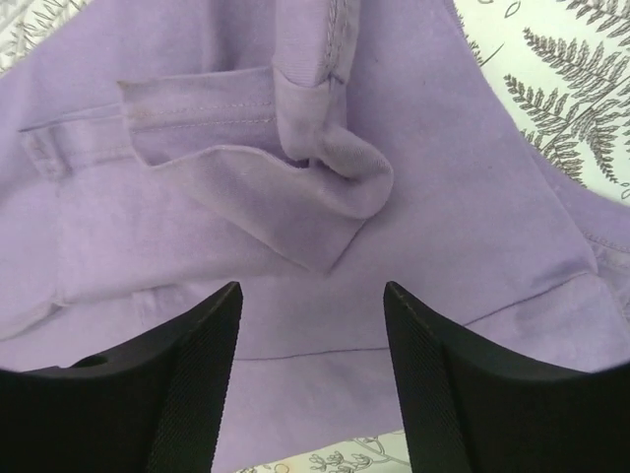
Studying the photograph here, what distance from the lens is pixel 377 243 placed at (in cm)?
18.8

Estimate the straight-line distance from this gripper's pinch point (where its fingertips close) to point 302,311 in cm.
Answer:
5.7

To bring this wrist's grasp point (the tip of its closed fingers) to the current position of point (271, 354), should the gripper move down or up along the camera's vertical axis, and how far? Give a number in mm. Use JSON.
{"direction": "down", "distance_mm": 43}

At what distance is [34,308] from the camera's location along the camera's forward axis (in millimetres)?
219

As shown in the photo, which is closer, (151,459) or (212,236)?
(151,459)

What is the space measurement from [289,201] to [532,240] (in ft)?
0.372

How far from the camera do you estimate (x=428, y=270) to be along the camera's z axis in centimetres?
19.0

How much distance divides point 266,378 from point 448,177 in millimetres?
146

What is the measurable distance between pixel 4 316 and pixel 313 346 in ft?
0.593

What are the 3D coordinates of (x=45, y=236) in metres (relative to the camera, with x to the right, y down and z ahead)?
(-0.142, -0.003, 0.202)

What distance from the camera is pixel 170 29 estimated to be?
0.521 ft

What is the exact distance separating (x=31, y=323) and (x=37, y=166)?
98 mm

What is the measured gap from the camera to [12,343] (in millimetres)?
228

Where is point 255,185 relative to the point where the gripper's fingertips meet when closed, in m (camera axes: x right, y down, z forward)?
(-0.023, -0.042, 0.010)

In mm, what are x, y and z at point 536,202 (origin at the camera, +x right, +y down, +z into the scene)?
(98, -17, 170)

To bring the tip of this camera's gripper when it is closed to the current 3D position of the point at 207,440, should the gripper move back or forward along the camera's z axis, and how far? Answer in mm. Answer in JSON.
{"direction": "back", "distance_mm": 44}

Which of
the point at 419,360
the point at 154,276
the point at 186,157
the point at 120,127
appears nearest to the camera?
the point at 419,360

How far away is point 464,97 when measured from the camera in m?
0.162

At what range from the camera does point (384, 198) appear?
0.542 feet

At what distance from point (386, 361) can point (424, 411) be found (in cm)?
11.7

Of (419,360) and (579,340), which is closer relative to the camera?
(419,360)

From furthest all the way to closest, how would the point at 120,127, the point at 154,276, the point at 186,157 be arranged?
the point at 154,276 → the point at 120,127 → the point at 186,157

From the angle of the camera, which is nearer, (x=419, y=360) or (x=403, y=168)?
(x=419, y=360)

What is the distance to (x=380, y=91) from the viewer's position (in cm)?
16.4

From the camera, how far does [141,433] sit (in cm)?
6.6

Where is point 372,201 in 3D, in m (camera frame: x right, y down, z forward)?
(0.024, -0.017, 0.165)

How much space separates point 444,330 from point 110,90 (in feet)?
0.556
